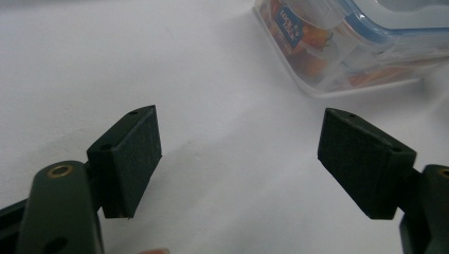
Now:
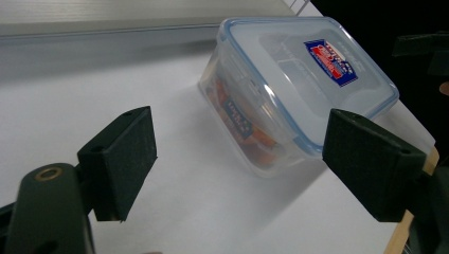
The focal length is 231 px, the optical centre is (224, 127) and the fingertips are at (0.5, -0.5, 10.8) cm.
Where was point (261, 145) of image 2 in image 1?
[310, 49]
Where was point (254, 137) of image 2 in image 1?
[304, 40]
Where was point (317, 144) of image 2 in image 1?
[384, 27]
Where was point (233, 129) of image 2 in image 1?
[282, 42]
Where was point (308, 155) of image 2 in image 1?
[374, 42]
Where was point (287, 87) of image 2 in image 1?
out of view
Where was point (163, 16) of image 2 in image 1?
out of view
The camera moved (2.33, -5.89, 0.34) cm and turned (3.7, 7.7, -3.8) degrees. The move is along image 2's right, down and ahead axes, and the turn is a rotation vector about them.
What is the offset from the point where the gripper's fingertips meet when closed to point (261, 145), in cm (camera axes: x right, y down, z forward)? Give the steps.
In image 1: (310, 49)
Lens distortion: small
Corrected for the turn = (310, 49) rotated by (-3.7, -7.7, 3.8) degrees = (279, 73)
Parallax in y = 73 − 145 = -72 px
Pixels from centre = 73 − 127 = -54 px
Depth = (focal length × move down − pixels from centre × move ahead) ÷ parallax = (231 × (-5.89) − (-54) × 0.34) ÷ (-72) = (-1360.59 − (-18.36)) ÷ (-72) = -1342.23 ÷ (-72) = 18.6 cm
Right of the camera = (x − centre x) × depth ÷ focal length = (261 − 224) × 18.6 ÷ 231 = 3.0 cm
Down from the camera = (y − centre y) × depth ÷ focal length = (145 − 127) × 18.6 ÷ 231 = 1.4 cm
From the fingertips = (right, down, depth) − fingertips = (3.0, 1.4, 18.6) − (0.5, -0.5, 10.8) = (2.5, 1.9, 7.8) cm
Is that point where the fingertips would close? no
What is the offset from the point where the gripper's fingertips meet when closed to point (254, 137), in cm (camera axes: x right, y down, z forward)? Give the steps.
In image 1: (304, 40)
Lens distortion: small
Corrected for the turn = (304, 40) rotated by (-3.7, -7.7, 3.8) degrees = (274, 64)
Parallax in y = 64 − 137 = -73 px
Pixels from centre = 64 − 127 = -63 px
Depth = (focal length × move down − pixels from centre × move ahead) ÷ parallax = (231 × (-5.89) − (-63) × 0.34) ÷ (-73) = (-1360.59 − (-21.42)) ÷ (-73) = -1339.17 ÷ (-73) = 18.3 cm
Right of the camera = (x − centre x) × depth ÷ focal length = (254 − 224) × 18.3 ÷ 231 = 2.4 cm
Down from the camera = (y − centre y) × depth ÷ focal length = (137 − 127) × 18.3 ÷ 231 = 0.8 cm
From the fingertips = (right, down, depth) − fingertips = (2.4, 0.8, 18.3) − (0.5, -0.5, 10.8) = (1.9, 1.3, 7.5) cm
Is that point where the fingertips would close? no
